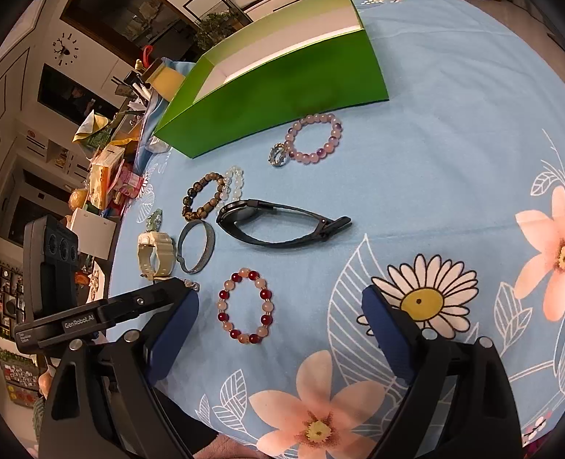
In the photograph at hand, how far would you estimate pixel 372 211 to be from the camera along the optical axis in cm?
14.2

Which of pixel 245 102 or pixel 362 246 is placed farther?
pixel 245 102

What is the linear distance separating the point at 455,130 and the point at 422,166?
4.7 centimetres

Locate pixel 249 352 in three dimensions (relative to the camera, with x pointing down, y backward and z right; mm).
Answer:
(96, -156, -25)

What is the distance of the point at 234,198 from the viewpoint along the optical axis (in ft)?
0.701

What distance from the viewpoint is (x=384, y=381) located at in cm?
10.2

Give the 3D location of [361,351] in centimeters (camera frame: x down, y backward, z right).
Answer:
(7.4, -11.7, 4.8)

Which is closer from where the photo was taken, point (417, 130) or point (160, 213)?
point (417, 130)

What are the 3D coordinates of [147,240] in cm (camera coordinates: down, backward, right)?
(1.3, -22.7, -15.6)

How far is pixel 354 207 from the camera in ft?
0.492

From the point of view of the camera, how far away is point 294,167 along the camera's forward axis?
19.0cm

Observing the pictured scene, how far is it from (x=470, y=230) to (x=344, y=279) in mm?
89

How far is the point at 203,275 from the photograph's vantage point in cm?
20.8

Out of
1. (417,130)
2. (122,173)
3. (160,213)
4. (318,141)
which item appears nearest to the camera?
(417,130)

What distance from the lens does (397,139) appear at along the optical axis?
14.5 centimetres

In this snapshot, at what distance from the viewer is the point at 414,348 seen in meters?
0.062

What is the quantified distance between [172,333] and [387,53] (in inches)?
12.15

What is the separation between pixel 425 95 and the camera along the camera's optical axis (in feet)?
0.459

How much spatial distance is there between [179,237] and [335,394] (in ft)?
0.729

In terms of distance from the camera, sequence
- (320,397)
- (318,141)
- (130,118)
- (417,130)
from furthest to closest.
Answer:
1. (130,118)
2. (318,141)
3. (417,130)
4. (320,397)

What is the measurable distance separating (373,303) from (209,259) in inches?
6.37

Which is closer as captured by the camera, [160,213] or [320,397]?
[320,397]

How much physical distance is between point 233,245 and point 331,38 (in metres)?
0.189
